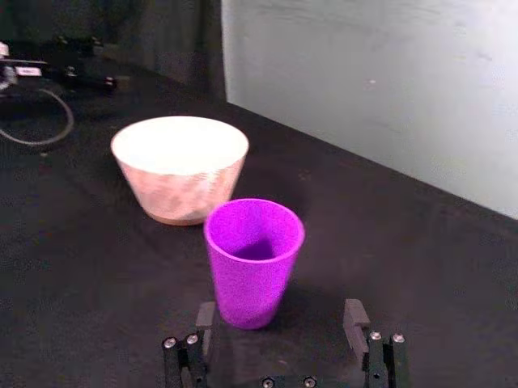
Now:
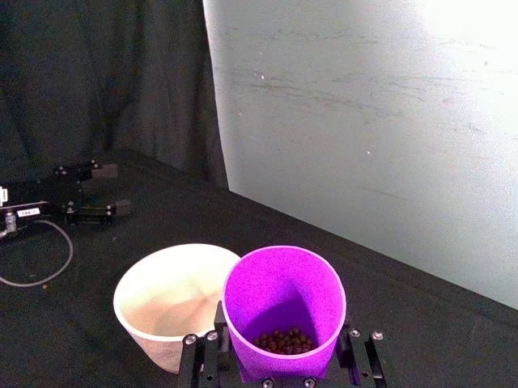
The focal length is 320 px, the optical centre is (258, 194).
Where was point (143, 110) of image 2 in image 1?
[146, 23]
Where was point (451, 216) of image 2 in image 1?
[445, 148]
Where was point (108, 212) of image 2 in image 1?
[109, 83]
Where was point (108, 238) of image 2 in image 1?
[107, 126]
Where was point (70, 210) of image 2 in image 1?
[71, 73]
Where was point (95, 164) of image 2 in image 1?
[96, 41]
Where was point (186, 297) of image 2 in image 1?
[181, 169]
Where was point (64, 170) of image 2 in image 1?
[65, 40]
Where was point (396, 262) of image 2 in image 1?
[386, 166]
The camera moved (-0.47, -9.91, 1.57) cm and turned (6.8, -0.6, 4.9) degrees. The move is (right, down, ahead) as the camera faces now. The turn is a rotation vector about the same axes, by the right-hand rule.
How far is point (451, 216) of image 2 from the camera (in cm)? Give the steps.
In image 1: (445, 148)
Lens distortion: small
With the camera's turn undone = (445, 148) rotated by (-6.8, 0.6, -4.9) degrees = (444, 170)
Shift in y = 170 - 216 = -46 px
Pixels from centre = 170 - 194 = -24 px
Depth = (focal length · move down - pixels from centre · move ahead) / shift = (320 · (-9.91) - (-24) · 1.57) / (-46) = (-3171.2 - (-37.68)) / (-46) = -3133.52 / (-46) = 68.1 cm
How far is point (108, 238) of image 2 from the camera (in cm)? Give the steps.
In image 1: (107, 126)
Lens distortion: small
With the camera's turn undone = (107, 126) rotated by (-6.8, 0.6, -4.9) degrees = (110, 178)
Shift in y = 178 - 238 = -60 px
Pixels from centre = 178 - 194 = -16 px
Depth = (focal length · move down - pixels from centre · move ahead) / shift = (320 · (-9.91) - (-16) · 1.57) / (-60) = (-3171.2 - (-25.12)) / (-60) = -3146.08 / (-60) = 52.4 cm
